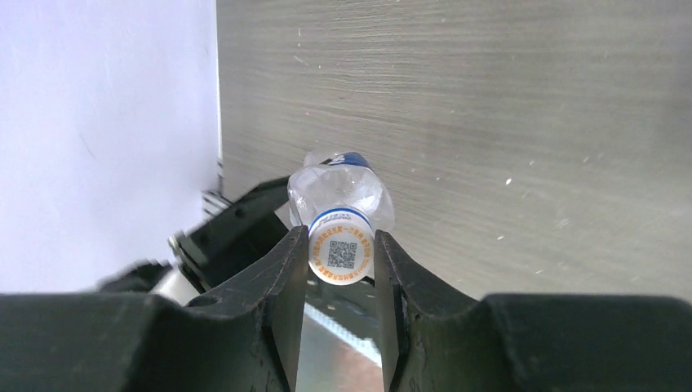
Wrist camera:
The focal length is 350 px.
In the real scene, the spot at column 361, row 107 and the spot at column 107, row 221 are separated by 0.570 m, point to point.
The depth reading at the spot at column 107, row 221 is 0.696 m.
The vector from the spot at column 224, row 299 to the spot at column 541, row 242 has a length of 0.354 m.
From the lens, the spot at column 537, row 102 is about 0.330 m away.
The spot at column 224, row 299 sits 0.075 m from the camera.
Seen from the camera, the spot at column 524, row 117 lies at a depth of 0.341 m.
